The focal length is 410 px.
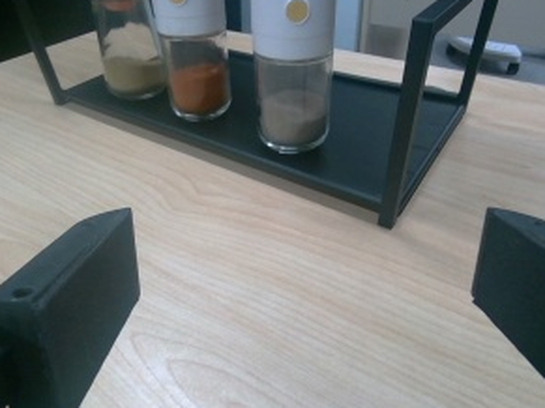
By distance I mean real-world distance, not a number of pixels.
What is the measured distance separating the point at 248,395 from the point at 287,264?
0.297 ft

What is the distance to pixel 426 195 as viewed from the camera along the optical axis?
31.5 centimetres

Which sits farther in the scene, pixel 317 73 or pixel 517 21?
pixel 517 21

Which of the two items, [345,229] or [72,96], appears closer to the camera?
[345,229]

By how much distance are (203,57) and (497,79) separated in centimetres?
34.6

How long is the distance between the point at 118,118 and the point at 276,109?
0.656ft

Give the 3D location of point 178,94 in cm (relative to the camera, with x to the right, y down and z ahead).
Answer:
(-8.7, -10.1, 37.6)

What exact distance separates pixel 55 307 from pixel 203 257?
21.6 centimetres

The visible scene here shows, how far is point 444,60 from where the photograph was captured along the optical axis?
2.120 meters

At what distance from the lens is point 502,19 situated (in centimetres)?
137.0

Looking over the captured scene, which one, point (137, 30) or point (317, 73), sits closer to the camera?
point (317, 73)

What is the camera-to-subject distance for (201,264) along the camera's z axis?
0.273 meters

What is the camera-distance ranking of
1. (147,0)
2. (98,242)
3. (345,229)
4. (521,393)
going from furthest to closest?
(147,0) > (345,229) > (521,393) > (98,242)

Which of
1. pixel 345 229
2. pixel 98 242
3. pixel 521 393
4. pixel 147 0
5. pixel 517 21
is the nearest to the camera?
pixel 98 242

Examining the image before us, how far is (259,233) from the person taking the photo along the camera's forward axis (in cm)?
29.6

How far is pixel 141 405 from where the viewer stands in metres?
0.198

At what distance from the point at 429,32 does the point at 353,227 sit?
145 millimetres

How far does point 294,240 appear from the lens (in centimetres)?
29.0

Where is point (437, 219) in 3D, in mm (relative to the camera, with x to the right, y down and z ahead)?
(119, 12, 295)

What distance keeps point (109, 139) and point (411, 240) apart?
0.979 feet

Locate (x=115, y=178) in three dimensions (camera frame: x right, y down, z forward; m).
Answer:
(-0.136, -0.022, 0.352)

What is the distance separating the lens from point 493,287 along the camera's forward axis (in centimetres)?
9.3

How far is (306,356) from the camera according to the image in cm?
22.2
